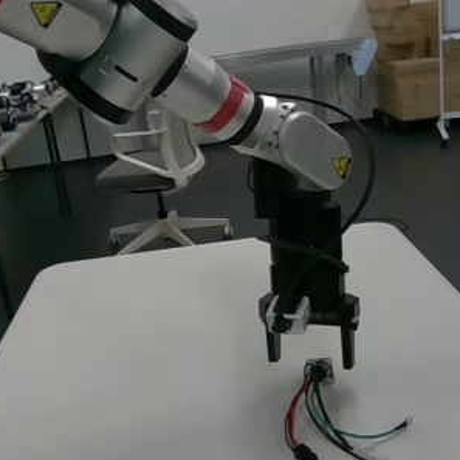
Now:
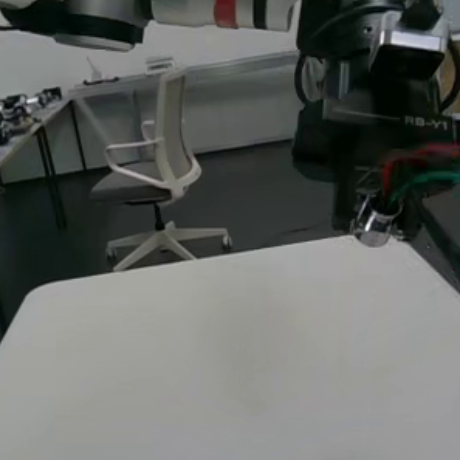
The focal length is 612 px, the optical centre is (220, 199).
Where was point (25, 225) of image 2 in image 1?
[29, 210]
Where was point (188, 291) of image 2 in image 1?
[191, 275]
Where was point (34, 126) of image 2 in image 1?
[41, 113]
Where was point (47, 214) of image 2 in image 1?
[51, 200]
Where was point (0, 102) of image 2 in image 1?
[7, 89]
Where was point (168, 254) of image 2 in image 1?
[170, 242]
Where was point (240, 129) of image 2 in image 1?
hidden
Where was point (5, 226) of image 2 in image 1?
[9, 211]
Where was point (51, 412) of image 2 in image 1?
[63, 381]
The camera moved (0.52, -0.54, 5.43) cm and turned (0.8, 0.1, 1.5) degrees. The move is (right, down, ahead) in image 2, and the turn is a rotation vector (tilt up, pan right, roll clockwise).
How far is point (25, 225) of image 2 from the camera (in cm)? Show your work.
Match in image 1: (29, 210)
Lens distortion: small
With the camera's turn undone = (29, 210) rotated by (-0.8, -0.1, -1.5) degrees = (28, 224)
Parallax in x = 28 - 25 = 3 px, too small to triangulate
Depth by eye ≈ 407.4 cm
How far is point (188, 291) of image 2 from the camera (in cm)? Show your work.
Match in image 1: (191, 275)
Lens distortion: small
With the camera's turn undone = (191, 275) rotated by (-0.8, -0.1, -1.5) degrees = (192, 284)
Parallax in y = 284 - 291 = -7 px, too small to triangulate
Depth by eye ≈ 107.1 cm
